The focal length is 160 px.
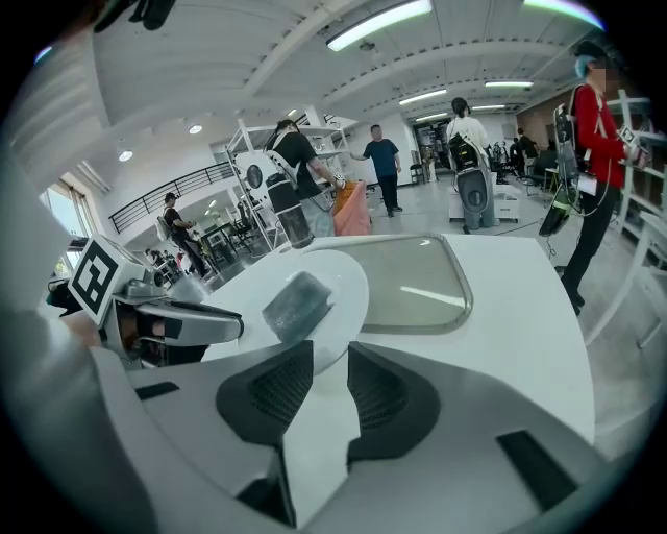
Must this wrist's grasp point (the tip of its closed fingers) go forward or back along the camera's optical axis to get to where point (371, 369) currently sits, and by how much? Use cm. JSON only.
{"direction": "back", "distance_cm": 3.3}

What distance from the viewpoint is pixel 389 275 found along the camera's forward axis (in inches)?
10.05

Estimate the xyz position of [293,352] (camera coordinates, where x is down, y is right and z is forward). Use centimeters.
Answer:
(5.0, -2.2, 8.2)

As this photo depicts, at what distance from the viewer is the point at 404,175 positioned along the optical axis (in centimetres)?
492.4

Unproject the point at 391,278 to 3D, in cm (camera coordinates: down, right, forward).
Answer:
(2.3, 9.5, 24.6)

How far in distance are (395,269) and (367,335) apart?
5.14 inches

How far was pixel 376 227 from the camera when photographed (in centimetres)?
263.2

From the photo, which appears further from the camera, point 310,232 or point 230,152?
point 230,152

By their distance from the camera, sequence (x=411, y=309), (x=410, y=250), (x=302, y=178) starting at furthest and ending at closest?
(x=302, y=178), (x=410, y=250), (x=411, y=309)

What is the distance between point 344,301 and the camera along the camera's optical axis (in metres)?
0.131

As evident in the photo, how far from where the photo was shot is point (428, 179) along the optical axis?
185.35 inches

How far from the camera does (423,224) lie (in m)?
2.155

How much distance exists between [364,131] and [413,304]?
20.989 feet

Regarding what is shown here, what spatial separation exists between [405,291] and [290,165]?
1308 mm

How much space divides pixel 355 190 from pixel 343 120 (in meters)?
4.417

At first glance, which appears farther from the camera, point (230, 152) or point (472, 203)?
point (230, 152)

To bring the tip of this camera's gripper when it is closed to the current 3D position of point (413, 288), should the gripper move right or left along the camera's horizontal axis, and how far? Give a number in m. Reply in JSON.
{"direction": "right", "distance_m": 0.123}

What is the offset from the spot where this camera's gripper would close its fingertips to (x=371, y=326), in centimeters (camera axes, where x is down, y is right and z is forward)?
(2.4, 5.6, 8.0)

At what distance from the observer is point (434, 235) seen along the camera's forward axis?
31.0cm

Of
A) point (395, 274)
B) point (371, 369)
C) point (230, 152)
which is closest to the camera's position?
point (371, 369)

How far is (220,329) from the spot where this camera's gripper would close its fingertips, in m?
0.102

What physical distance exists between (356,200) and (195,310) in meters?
1.497

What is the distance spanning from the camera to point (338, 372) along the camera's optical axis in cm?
15.3

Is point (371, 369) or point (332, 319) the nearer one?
point (371, 369)

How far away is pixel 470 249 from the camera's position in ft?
0.783

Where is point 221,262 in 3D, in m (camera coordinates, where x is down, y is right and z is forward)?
(-0.066, -2.673, 3.336)

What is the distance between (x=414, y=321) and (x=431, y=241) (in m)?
0.210
